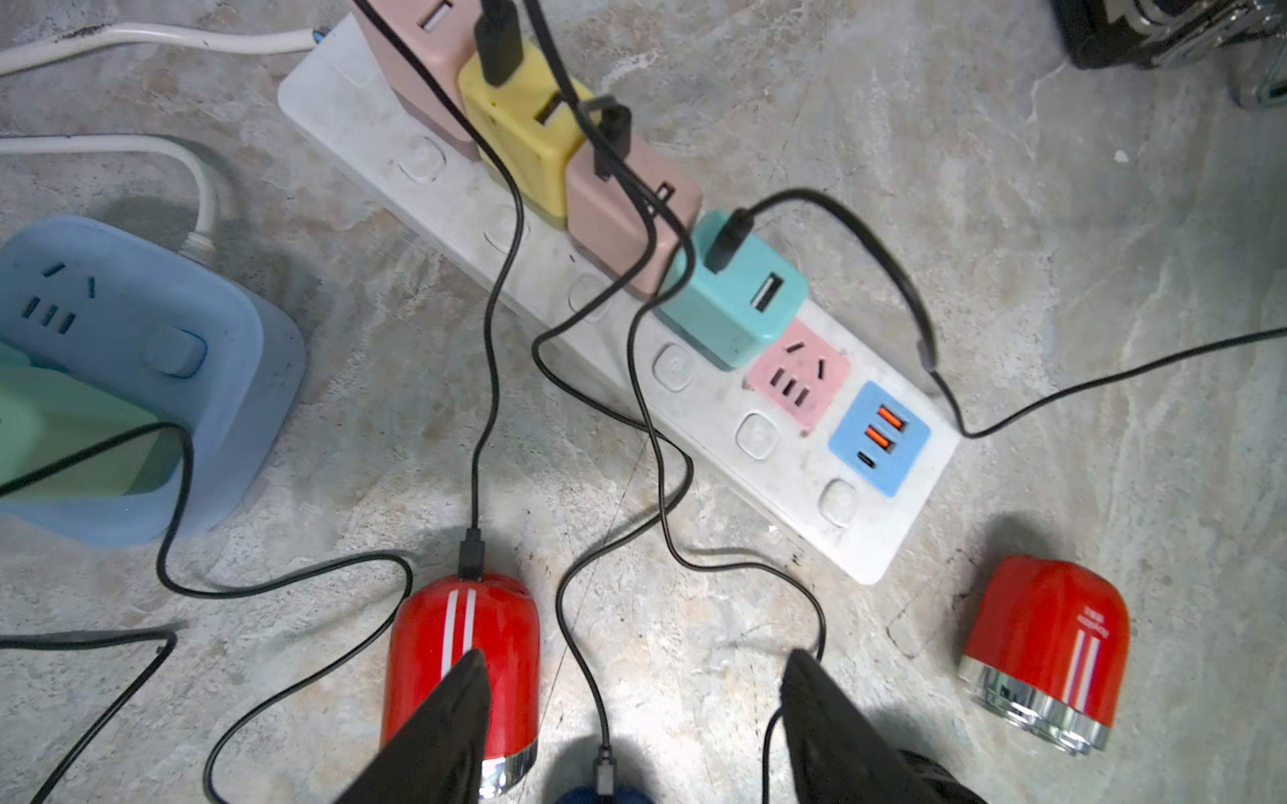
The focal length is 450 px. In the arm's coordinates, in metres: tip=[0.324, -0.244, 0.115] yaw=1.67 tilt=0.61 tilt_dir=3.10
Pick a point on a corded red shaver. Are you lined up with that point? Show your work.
Corded red shaver: pixel (507, 641)
Where the gripper would land if lowered vertically: (612, 564)
Gap right in the picture ≈ -0.040 m
Gap up in the picture ≈ -0.019 m
Picture right, in the arm's axes = (cos(yaw), sin(yaw)) = (cos(1.67), sin(1.67)) = (-0.099, 0.995)
Picture up, in the arm's axes = (-sin(yaw), cos(yaw)) = (-0.995, -0.099)
Move = gap right × picture right + gap up × picture up = -0.040 × (-0.099, 0.995) + (-0.019) × (-0.995, -0.099) = (0.023, -0.038) m
New position = tip + move = (0.324, -0.244) + (0.023, -0.038) = (0.347, -0.282) m
Length of the move = √(0.023² + (-0.038)²) = 0.044 m
Lined up (within 0.02 m)? 0.044 ≥ 0.02, so no
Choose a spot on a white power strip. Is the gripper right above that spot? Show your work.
White power strip: pixel (869, 537)
Where the gripper would land if lowered vertically: (612, 564)
Gap right in the picture ≈ 0.102 m
Gap up in the picture ≈ 0.013 m
Picture right, in the arm's axes = (cos(yaw), sin(yaw)) = (cos(1.67), sin(1.67)) = (-0.099, 0.995)
Picture up, in the arm's axes = (-sin(yaw), cos(yaw)) = (-0.995, -0.099)
Move = gap right × picture right + gap up × picture up = 0.102 × (-0.099, 0.995) + 0.013 × (-0.995, -0.099) = (-0.023, 0.100) m
New position = tip + move = (0.324, -0.244) + (-0.023, 0.100) = (0.301, -0.144) m
Length of the move = √((-0.023)² + 0.100²) = 0.103 m
Lined up (within 0.02 m)? 0.103 ≥ 0.02, so no
